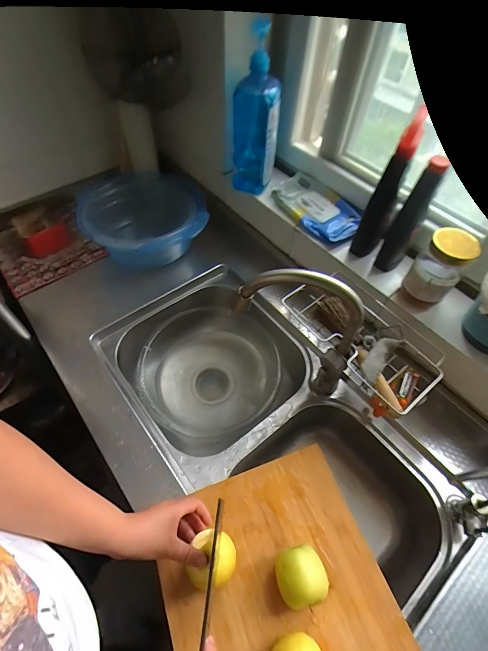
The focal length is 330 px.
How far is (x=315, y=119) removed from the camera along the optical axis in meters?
0.849

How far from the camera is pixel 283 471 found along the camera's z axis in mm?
542

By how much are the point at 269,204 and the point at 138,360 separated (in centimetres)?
45.6

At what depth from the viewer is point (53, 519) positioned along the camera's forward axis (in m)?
0.334

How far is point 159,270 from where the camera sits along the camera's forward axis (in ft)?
2.672

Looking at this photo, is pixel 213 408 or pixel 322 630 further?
pixel 213 408

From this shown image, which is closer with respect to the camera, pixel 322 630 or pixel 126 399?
pixel 322 630

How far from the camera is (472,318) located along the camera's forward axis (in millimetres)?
556

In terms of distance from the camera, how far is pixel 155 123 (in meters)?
0.854

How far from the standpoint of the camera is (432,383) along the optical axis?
19.94 inches

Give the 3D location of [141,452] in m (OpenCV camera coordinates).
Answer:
(-0.176, 0.218, 0.563)

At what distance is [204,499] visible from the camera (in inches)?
20.08

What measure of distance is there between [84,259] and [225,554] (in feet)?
2.261

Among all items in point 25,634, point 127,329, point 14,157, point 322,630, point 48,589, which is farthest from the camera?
point 14,157

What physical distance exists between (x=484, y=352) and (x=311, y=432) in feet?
1.146

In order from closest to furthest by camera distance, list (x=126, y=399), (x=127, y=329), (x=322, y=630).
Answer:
(x=322, y=630), (x=126, y=399), (x=127, y=329)

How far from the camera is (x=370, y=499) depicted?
64.6cm

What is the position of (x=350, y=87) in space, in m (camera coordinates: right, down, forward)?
(0.203, -0.455, 0.628)

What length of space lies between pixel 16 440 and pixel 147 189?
27.86 inches

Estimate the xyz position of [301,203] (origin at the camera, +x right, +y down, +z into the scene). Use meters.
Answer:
(0.130, -0.275, 0.737)

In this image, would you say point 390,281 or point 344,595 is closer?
point 344,595

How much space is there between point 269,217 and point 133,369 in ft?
1.524

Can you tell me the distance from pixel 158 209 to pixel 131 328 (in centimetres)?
35.3
